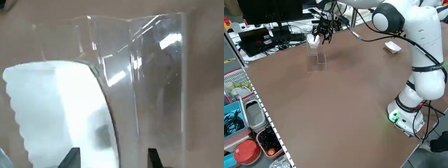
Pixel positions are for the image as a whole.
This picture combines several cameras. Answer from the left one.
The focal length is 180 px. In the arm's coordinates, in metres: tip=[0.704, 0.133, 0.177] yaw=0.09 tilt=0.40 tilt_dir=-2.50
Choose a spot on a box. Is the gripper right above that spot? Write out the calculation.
Box: at (54, 122)
Going straight down, the gripper lands at: (154, 95)
Gap right in the image ≈ -0.090 m
Gap up in the image ≈ 0.002 m
Image right, in the arm's axes = (cos(yaw), sin(yaw)) = (cos(0.09), sin(0.09)) = (0.996, 0.090)
Image up, in the arm's axes = (-sin(yaw), cos(yaw)) = (-0.090, 0.996)
Move = gap right × image right + gap up × image up = -0.090 × (0.996, 0.090) + 0.002 × (-0.090, 0.996) = (-0.090, -0.006) m
New position = tip + move = (0.704, 0.133) + (-0.090, -0.006) = (0.614, 0.127) m
Length of the move = √((-0.090)² + (-0.006)²) = 0.090 m
Lined up (within 0.02 m)? 0.090 ≥ 0.02, so no
